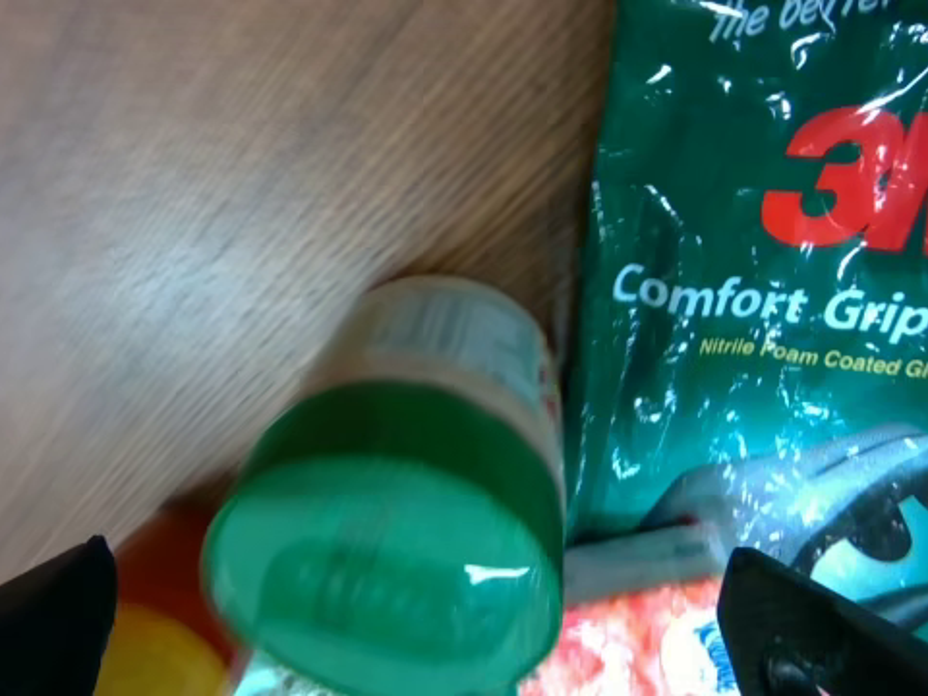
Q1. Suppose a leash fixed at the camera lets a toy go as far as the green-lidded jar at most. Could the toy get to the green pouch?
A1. no

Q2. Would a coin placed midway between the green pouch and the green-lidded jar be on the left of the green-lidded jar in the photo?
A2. no

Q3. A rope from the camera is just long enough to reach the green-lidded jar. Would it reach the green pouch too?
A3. no

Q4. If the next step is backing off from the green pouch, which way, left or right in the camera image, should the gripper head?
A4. left

